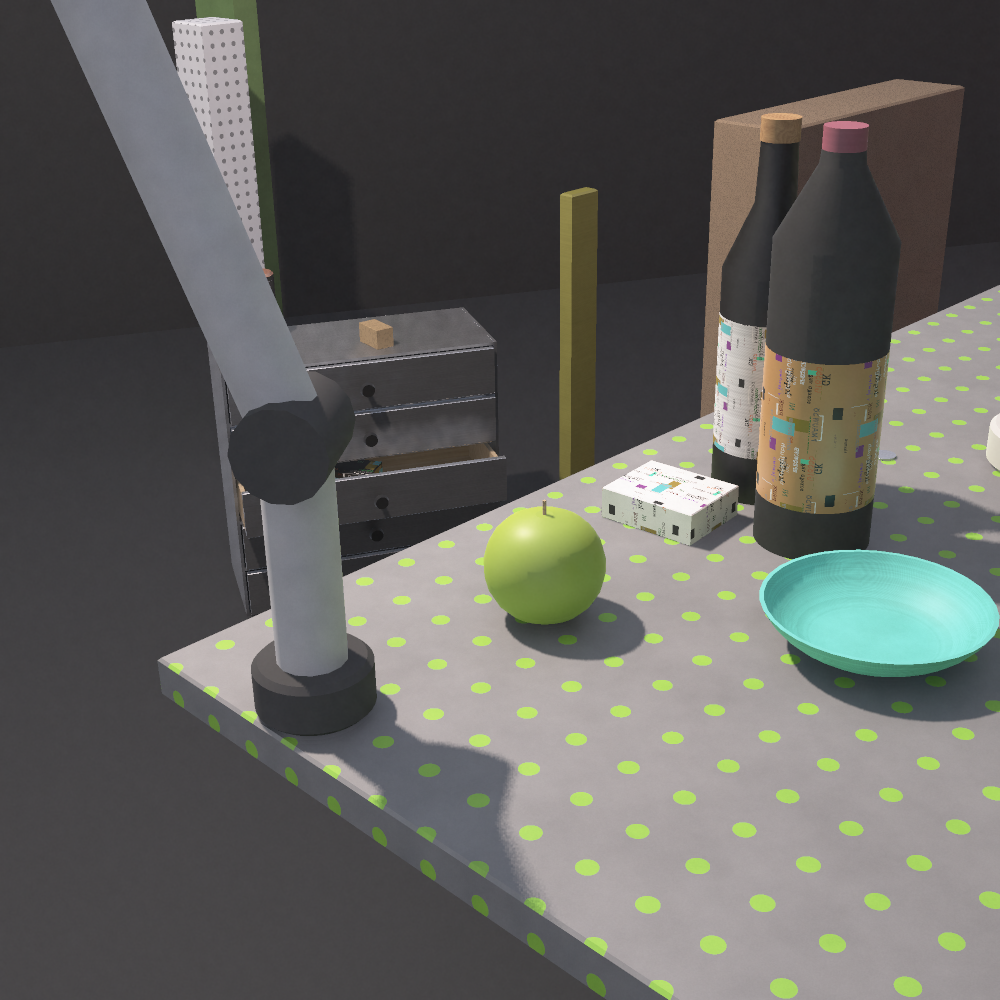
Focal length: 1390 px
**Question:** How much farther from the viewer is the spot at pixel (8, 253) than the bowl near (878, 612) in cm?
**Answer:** around 313.9 centimetres

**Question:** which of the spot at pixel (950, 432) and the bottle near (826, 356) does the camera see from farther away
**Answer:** the spot at pixel (950, 432)

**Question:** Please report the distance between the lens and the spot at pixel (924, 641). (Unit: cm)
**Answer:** around 92.1 centimetres

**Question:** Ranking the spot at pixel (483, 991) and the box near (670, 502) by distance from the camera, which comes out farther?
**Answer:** the spot at pixel (483, 991)

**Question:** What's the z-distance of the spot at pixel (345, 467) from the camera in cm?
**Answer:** around 265.5 centimetres

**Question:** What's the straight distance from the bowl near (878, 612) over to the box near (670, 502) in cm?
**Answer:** around 18.8 centimetres

